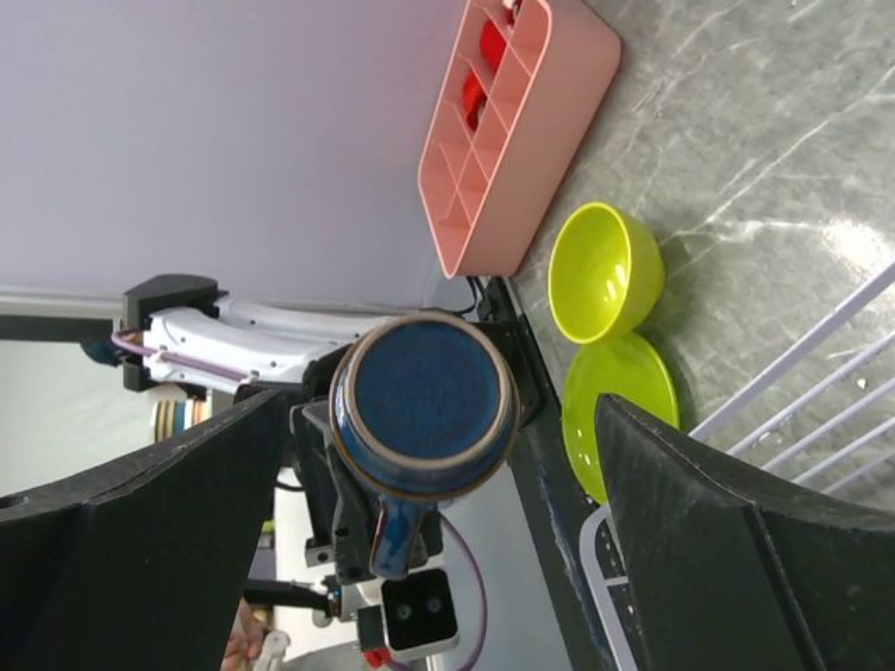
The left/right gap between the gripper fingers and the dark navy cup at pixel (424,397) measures 0.5 centimetres to the left.
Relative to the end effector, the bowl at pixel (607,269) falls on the right.
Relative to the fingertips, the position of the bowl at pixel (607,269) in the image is higher.
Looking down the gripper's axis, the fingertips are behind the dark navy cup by 1.0 centimetres.
